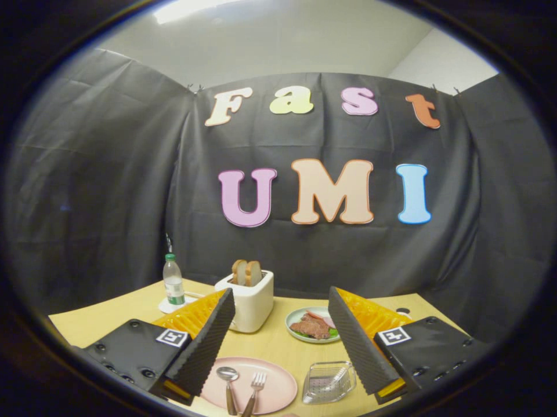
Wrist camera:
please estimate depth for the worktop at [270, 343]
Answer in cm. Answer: 37.5 cm
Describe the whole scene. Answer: Two black and yellow gripper fingers reach over a light wooden table set with a toaster holding bread, a bottle, a plate of meat, and a pink plate with a spoon and fork. Behind the table hangs a dark curtain with colourful letters spelling "Fast UMI".
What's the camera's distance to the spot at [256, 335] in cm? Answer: 41.1 cm
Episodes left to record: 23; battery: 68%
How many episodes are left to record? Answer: There are 23 episodes left to record.
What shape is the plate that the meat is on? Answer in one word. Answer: Round
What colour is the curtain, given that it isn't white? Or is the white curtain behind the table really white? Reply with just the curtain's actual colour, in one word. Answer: Black
